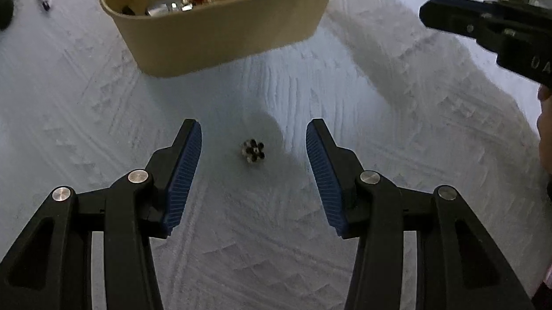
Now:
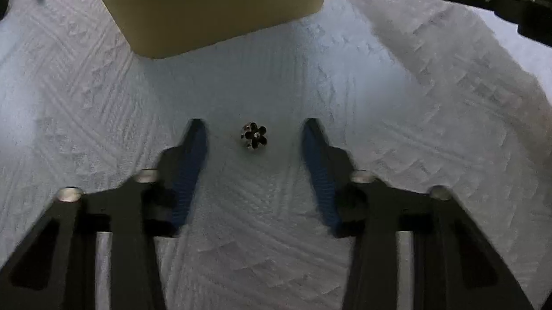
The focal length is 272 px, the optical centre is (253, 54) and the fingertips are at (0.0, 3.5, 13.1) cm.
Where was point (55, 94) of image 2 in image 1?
[63, 106]
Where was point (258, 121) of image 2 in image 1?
[257, 137]
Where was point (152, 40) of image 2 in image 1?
[159, 61]
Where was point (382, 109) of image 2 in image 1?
[367, 128]
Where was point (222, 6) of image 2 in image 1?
[225, 33]
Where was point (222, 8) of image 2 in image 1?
[225, 35]
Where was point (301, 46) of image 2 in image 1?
[296, 69]
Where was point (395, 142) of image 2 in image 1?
[378, 158]
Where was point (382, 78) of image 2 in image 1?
[369, 99]
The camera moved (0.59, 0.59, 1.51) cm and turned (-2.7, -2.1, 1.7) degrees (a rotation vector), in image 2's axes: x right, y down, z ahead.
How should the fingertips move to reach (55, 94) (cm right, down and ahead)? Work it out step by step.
In image 1: (63, 106)
Lens distortion: too large to triangulate
Depth by eye: about 13.5 cm
Right of the camera: about -12.3 cm
Down from the camera: about 2.5 cm
Offset = (right, down, depth) - fingertips = (-12.3, 2.5, 13.5) - (0.0, 3.5, 13.1) = (-12.3, -1.0, 0.4) cm
If I closed now, would that point be between the fingertips? no
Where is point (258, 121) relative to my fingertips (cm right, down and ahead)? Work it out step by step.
In image 1: (257, 137)
Lens distortion: small
Corrected for the turn = (257, 137) rotated by (2.7, 2.1, -1.7) degrees = (269, 123)
Shift in x = 269 - 258 = 11 px
Pixels from centre = 269 - 253 = 16 px
Depth = (focal length * move right - pixels from centre * move ahead) / shift = (272 * 0.59 - 16 * 1.51) / 11 = (160.48 - 24.16) / 11 = 136.32 / 11 = 12.4 cm
Right of the camera = (x - centre x) * depth / focal length = (258 - 253) * 12.4 / 272 = 0.2 cm
Down from the camera = (y - centre y) * depth / focal length = (121 - 54) * 12.4 / 272 = 3.1 cm
Offset = (right, down, depth) - fingertips = (0.2, 3.1, 12.4) - (0.0, 3.5, 13.1) = (0.2, -0.4, -0.7) cm
If I closed now, would that point be between the fingertips? yes
